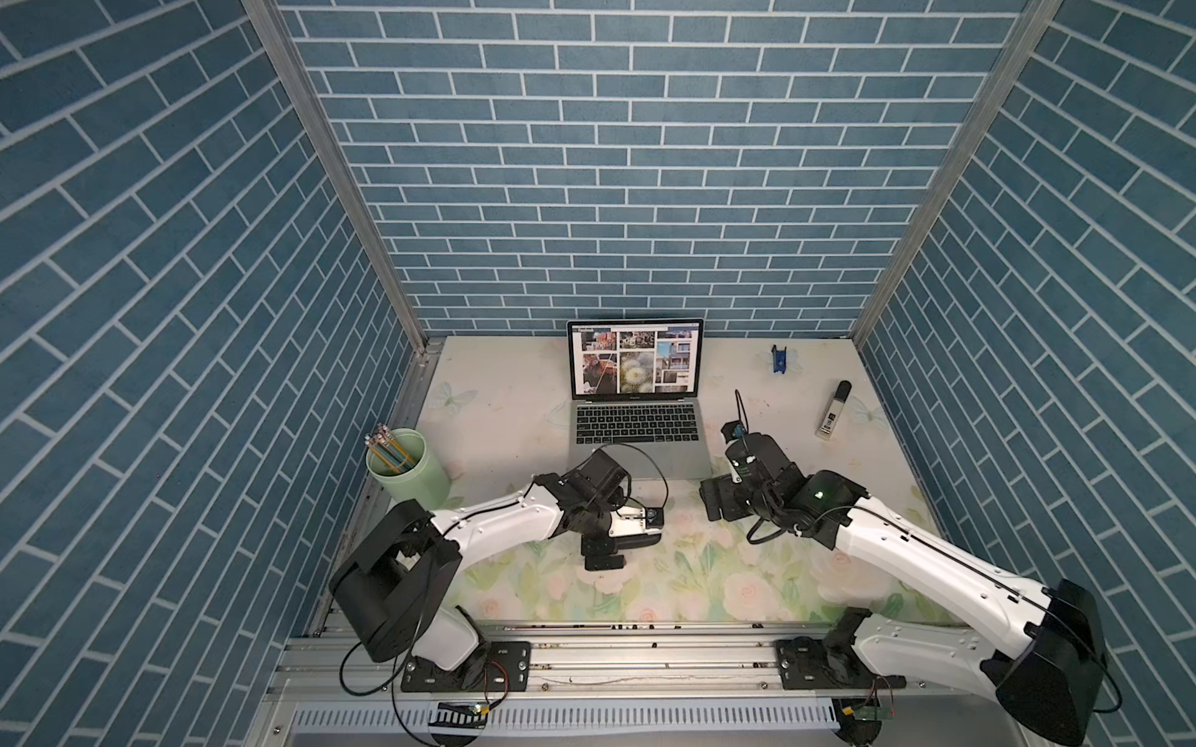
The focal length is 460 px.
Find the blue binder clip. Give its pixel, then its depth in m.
(779, 353), 1.181 m
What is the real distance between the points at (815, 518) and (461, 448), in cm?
73.6
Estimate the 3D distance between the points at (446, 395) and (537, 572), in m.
0.50
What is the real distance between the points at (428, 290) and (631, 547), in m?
0.79
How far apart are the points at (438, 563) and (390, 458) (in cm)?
47.8
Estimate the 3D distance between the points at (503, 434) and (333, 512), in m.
0.35
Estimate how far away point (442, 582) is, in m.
0.44
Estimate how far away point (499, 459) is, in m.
0.99
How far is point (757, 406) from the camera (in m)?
1.11
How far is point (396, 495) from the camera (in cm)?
87.9
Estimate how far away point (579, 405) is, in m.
1.09
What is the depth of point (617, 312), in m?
1.19
